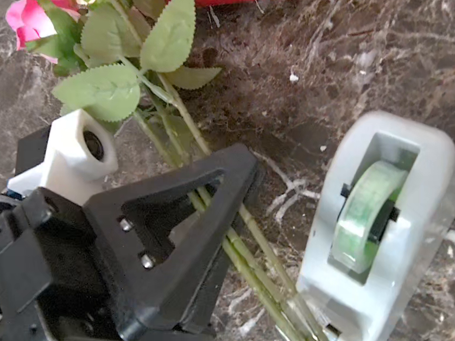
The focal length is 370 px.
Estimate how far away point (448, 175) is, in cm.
16.0
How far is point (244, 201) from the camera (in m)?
0.171
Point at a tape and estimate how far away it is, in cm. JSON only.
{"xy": [381, 181], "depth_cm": 16.4}
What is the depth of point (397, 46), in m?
0.229
